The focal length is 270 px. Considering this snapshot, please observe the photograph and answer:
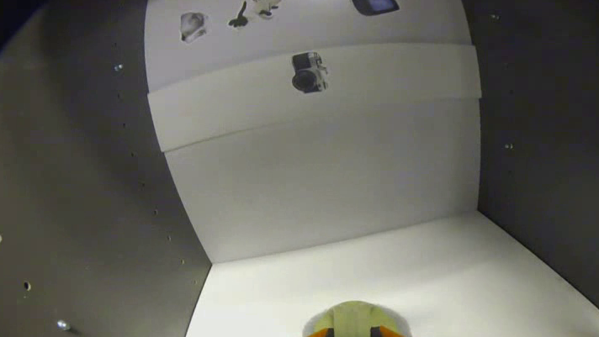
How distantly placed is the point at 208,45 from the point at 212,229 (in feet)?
0.774

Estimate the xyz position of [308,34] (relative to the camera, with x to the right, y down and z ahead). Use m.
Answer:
(0.002, -0.160, 0.249)

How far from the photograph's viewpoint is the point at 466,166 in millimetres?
278

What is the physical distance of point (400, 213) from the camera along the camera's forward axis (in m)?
0.298

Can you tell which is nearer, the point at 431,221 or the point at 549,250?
the point at 549,250

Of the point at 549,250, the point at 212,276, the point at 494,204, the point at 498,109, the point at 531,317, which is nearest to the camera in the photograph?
the point at 531,317

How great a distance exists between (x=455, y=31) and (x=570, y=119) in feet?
0.578

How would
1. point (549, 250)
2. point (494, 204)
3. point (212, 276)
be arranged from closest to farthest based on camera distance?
point (549, 250) < point (494, 204) < point (212, 276)

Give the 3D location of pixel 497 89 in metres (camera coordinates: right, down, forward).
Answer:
(0.197, -0.105, 0.214)

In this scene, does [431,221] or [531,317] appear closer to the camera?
[531,317]

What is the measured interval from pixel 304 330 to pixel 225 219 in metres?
0.166

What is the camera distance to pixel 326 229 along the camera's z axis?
0.305 metres

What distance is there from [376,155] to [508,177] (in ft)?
0.491

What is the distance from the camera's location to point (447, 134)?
0.878 feet

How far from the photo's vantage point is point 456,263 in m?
0.219

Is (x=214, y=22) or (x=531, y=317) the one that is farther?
(x=214, y=22)

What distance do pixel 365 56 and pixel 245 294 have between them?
30.6 centimetres

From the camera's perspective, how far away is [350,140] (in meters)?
0.274

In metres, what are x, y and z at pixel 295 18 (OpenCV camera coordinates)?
(-0.013, -0.183, 0.245)

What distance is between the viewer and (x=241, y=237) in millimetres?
306

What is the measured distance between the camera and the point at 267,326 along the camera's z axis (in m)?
0.199

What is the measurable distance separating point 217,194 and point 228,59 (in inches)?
6.50

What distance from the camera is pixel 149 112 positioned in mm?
256
